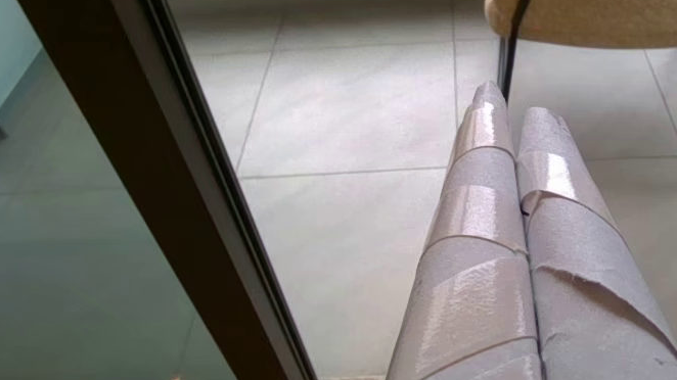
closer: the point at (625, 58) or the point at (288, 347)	the point at (288, 347)
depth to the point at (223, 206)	0.85 m
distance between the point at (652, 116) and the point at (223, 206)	1.35 m
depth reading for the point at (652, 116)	1.73 m
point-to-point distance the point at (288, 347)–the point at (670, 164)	1.10 m
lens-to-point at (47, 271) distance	0.94 m
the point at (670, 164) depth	1.60 m
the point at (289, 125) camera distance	1.93 m
